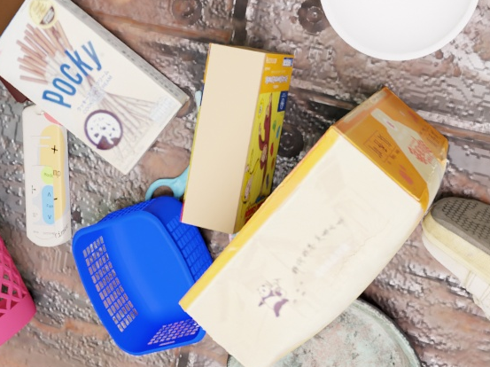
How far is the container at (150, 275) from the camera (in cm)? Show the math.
Edges: (121, 208), (179, 347)
True size ≈ 12.1 cm
Size in pixels = sqrt((179 - 121)^2 + (347 - 208)^2) = 151 px
Focal length ≈ 810 px
Depth = focal length * true size / size in pixels = 810 * 12.1 / 151 = 64.9 cm
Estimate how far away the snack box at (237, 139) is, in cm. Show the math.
Edges: (250, 48), (219, 232)
True size ≈ 13.7 cm
Size in pixels = sqrt((250 - 219)^2 + (232 - 48)^2) = 187 px
Depth = focal length * true size / size in pixels = 810 * 13.7 / 187 = 59.3 cm
